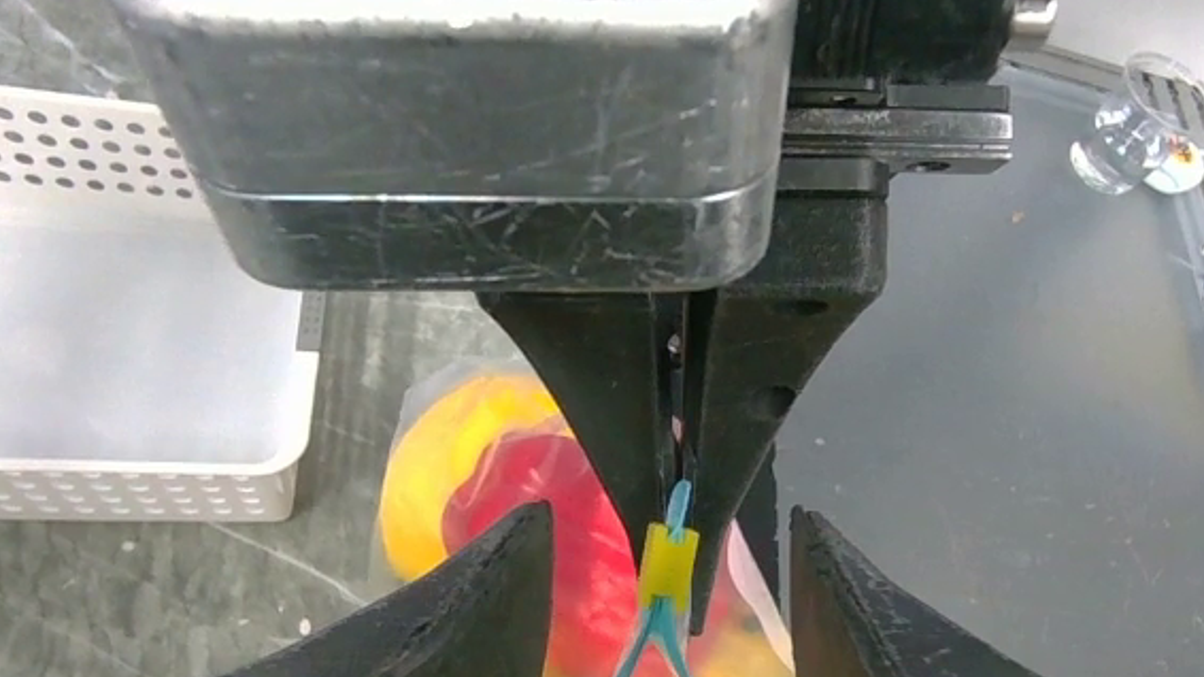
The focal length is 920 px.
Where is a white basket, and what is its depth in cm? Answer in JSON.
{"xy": [62, 369], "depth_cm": 47.9}
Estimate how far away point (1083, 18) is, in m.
0.94
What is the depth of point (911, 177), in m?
0.74
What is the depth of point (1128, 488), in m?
0.65
